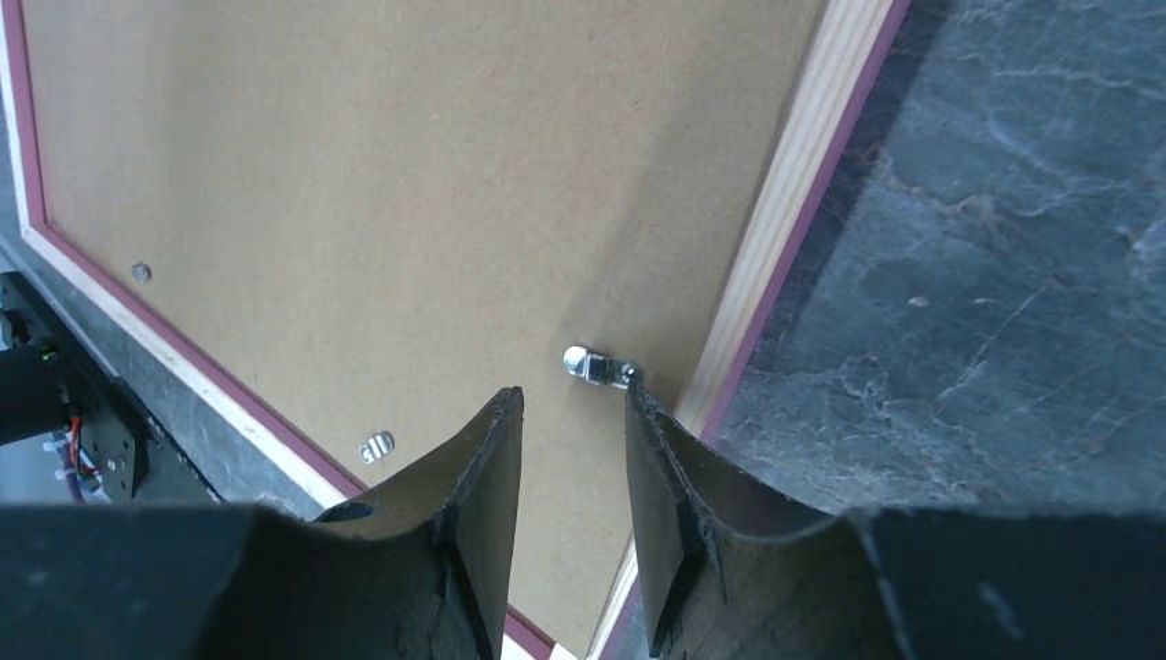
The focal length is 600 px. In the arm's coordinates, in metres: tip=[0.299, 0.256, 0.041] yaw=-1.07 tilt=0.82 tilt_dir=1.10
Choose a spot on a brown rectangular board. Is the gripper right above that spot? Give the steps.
Brown rectangular board: pixel (422, 189)
Spot straight below the gripper: (604, 381)
Offset right in the picture ≈ -0.065 m
Offset up in the picture ≈ 0.052 m
Picture right, in the arm's axes = (cos(yaw), sin(yaw)) = (cos(-1.07), sin(-1.07)) = (0.480, -0.877)
Picture up, in the arm's axes = (-sin(yaw), cos(yaw)) = (0.877, 0.480)
Move = offset right × picture right + offset up × picture up = -0.065 × (0.480, -0.877) + 0.052 × (0.877, 0.480) = (0.014, 0.082) m
Target = tip + move = (0.299, 0.256) + (0.014, 0.082) = (0.313, 0.338) m
Length of the move = √(0.014² + 0.082²) = 0.083 m
Lined up (within 0.02 m)? 0.083 ≥ 0.02, so no
